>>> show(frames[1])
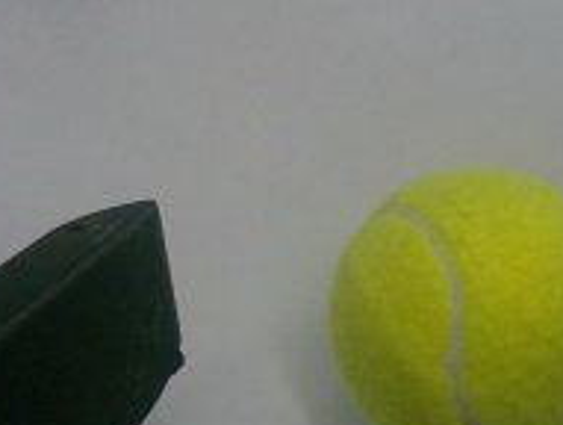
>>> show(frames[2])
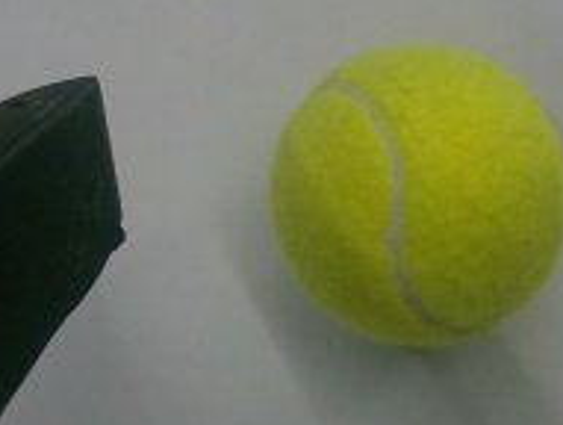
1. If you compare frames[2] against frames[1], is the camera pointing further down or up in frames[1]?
up
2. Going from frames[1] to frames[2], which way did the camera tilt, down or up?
down
